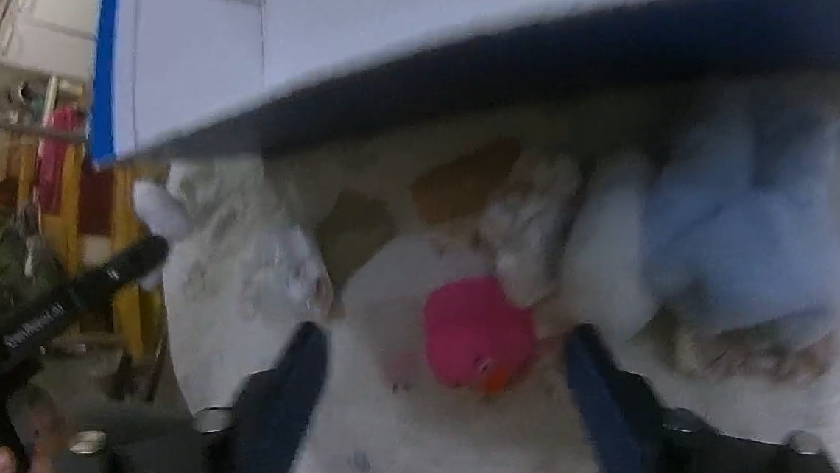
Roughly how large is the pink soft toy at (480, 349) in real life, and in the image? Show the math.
True size ≈ 4.3 cm
Edge pixels: (473, 277), (485, 393)
Size in the image = √((485 − 473)² + (393 − 277)²) = 117 px
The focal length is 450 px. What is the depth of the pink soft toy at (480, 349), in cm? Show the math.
Depth = focal length × true size / size in the image = 450 × 4.3 / 117 = 16.5 cm
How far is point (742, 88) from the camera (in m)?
0.121
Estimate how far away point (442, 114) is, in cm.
19.0
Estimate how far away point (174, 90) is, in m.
0.213
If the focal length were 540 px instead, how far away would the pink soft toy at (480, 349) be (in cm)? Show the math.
Depth = focal length × true size / size in the image = 540 × 4.3 / 117 = 19.8 cm
